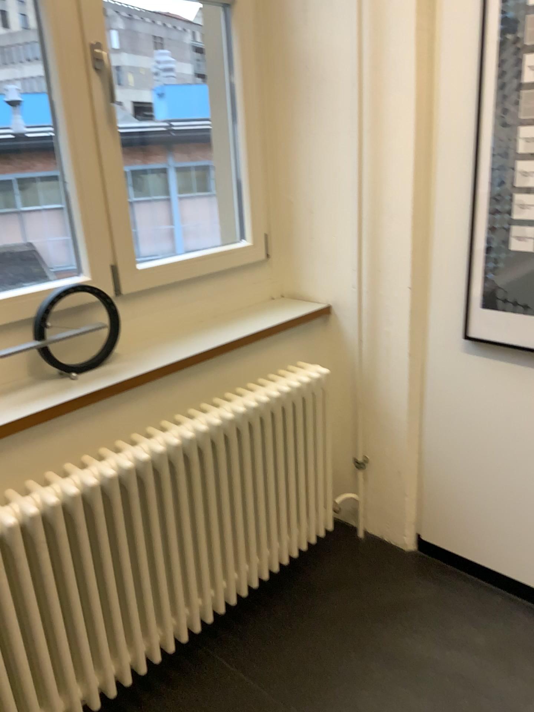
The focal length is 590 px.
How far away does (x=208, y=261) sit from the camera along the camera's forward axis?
76.4 inches

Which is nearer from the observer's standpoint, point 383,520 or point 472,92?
point 472,92

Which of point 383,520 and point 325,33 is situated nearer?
point 325,33

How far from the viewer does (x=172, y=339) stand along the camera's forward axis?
1.82 meters

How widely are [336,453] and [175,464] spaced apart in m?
0.82

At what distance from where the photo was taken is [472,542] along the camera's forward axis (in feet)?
6.37

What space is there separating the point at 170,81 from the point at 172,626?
1.87 metres

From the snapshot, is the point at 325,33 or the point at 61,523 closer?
the point at 61,523

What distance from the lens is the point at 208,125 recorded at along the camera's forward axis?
2.12m

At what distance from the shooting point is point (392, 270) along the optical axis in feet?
6.02

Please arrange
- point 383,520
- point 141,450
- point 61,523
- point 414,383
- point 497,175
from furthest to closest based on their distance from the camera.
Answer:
point 383,520 → point 414,383 → point 497,175 → point 141,450 → point 61,523

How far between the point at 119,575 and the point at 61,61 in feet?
4.16

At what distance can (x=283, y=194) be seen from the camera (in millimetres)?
2029

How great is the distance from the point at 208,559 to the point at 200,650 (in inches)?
11.9

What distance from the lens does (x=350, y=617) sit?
6.06ft

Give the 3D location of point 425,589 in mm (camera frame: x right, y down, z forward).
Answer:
(521, 787, 1939)

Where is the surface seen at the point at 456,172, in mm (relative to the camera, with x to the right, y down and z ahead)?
(518, -478, 1617)

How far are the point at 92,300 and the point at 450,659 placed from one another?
56.1 inches

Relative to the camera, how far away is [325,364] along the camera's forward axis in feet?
6.80

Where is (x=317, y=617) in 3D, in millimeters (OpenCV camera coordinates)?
(160, 839, 1853)

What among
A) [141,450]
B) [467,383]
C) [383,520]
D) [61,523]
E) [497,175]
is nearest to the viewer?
[61,523]

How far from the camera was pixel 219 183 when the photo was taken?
216 centimetres

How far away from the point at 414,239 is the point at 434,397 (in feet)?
1.66
